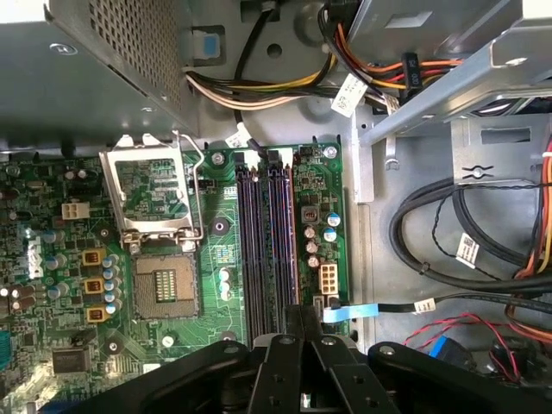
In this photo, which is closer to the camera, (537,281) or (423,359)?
(423,359)

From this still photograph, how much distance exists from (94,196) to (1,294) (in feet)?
0.27

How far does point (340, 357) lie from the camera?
0.10 meters

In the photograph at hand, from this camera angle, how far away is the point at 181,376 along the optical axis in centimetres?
9.0

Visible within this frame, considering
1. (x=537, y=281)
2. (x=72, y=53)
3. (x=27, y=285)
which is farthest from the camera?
(x=27, y=285)

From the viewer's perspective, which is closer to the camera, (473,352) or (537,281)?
(537,281)

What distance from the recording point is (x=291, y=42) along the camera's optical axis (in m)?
0.23

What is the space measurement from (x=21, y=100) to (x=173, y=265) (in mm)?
122

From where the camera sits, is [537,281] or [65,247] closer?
[537,281]

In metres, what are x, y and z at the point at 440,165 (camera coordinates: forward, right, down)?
(0.233, 0.113, -0.031)

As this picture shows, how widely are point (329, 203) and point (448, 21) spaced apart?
11.5 cm

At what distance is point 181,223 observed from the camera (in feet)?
0.70

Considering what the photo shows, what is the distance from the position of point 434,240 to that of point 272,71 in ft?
0.50

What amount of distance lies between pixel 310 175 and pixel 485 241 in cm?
11.2

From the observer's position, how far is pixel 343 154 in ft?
0.75

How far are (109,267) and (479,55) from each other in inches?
8.62

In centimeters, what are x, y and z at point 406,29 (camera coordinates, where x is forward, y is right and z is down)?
(16.9, 6.5, -9.0)

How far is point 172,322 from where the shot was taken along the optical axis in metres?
0.22

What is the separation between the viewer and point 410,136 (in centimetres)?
23.2

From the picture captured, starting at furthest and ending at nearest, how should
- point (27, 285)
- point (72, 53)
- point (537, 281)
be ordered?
point (27, 285) > point (537, 281) > point (72, 53)

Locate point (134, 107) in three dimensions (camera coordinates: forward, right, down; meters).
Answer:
(0.146, -0.062, -0.045)

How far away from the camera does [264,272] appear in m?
0.22

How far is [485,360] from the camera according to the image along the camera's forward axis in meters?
0.23
